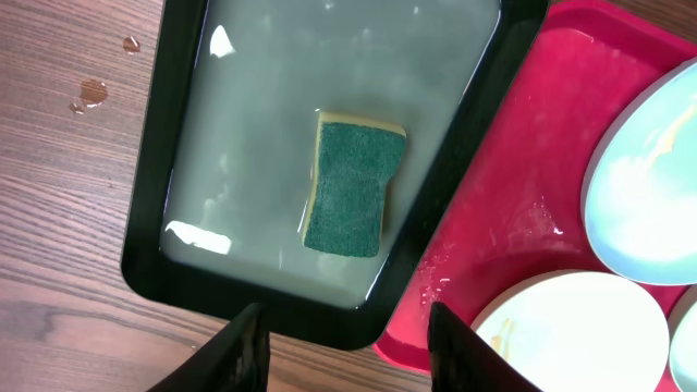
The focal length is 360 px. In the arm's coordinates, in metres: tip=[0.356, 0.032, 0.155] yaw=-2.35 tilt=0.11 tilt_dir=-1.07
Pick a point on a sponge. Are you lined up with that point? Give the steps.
Sponge: at (359, 150)
Going straight down, the gripper lands at: (341, 175)
Error right in the image ≈ 0.012 m
Error up in the image ≈ 0.016 m
Image right, in the arm's axes = (cos(yaw), sin(yaw)) = (cos(-2.35), sin(-2.35)) = (-0.703, -0.711)
Image up, in the arm's axes = (-sin(yaw), cos(yaw)) = (0.711, -0.703)
Move = error right × image right + error up × image up = 0.012 × (-0.703, -0.711) + 0.016 × (0.711, -0.703) = (0.003, -0.020) m
Target = tip + move = (0.356, 0.032) + (0.003, -0.020) = (0.359, 0.012) m
Length of the move = √(0.003² + (-0.020)²) = 0.02022 m
Lined up (within 0.02 m)? 0.02022 ≥ 0.02, so no
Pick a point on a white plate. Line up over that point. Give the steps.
White plate: at (574, 327)
Going straight down, the gripper lands at: (341, 175)
Error right in the image ≈ 0.203 m
Error up in the image ≈ -0.144 m
Image right, in the arm's axes = (cos(yaw), sin(yaw)) = (cos(-2.35), sin(-2.35)) = (-0.703, -0.711)
Image up, in the arm's axes = (-sin(yaw), cos(yaw)) = (0.711, -0.703)
Move = error right × image right + error up × image up = 0.203 × (-0.703, -0.711) + (-0.144) × (0.711, -0.703) = (-0.245, -0.043) m
Target = tip + move = (0.356, 0.032) + (-0.245, -0.043) = (0.111, -0.011) m
Length of the move = √((-0.245)² + (-0.043)²) = 0.249 m
Lined up already (within 0.02 m)? 0.249 ≥ 0.02, so no
